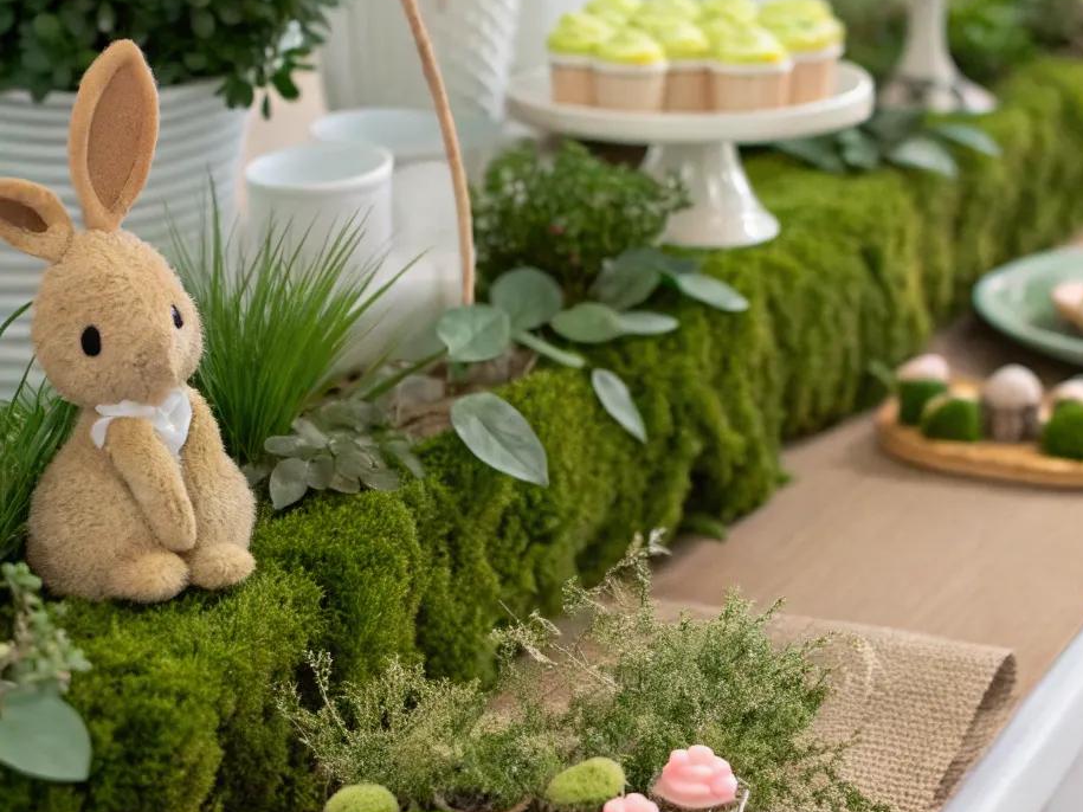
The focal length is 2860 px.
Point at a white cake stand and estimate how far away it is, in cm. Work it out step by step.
Location: (698, 147)
Edge pixels: (509, 107), (865, 118)
Span in the image = √((865 - 509)² + (118 - 107)²) = 356 px
Actual span ≈ 29.0 cm
Distance = focal length × actual span / span in the image = 2860 × 29.0 / 356 = 233.0 cm
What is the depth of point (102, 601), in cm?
163.6
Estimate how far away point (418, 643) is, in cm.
182.6
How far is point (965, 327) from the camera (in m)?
2.744
